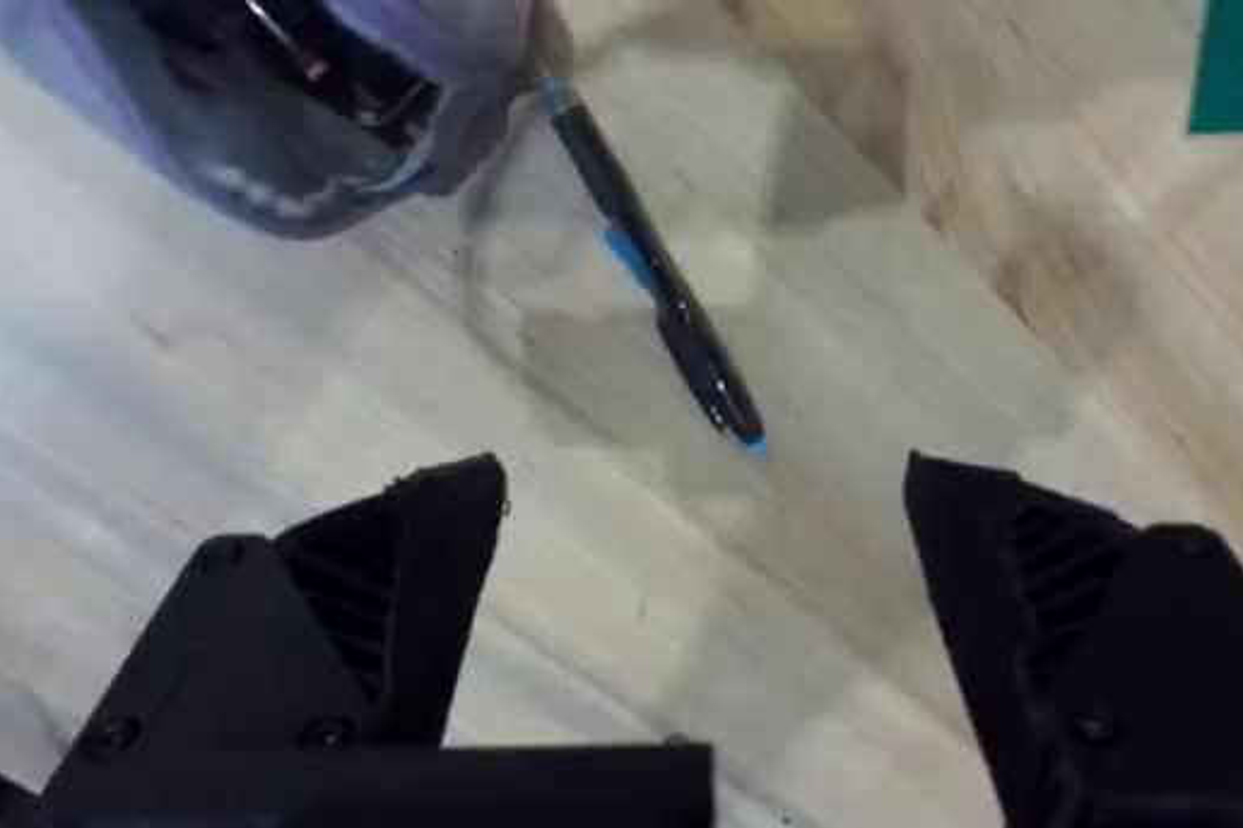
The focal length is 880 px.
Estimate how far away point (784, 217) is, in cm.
29.0
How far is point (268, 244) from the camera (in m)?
0.296
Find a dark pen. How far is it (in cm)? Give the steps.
Location: (654, 290)
Endpoints: (542, 81), (754, 451)
Span in pixels = sqrt((754 - 542)**2 + (451 - 81)**2) = 426 px
Physical span ~ 14.1 cm
Depth = focal length * physical span / span in pixels = 880 * 14.1 / 426 = 29.1 cm
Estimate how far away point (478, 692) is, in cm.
37.5
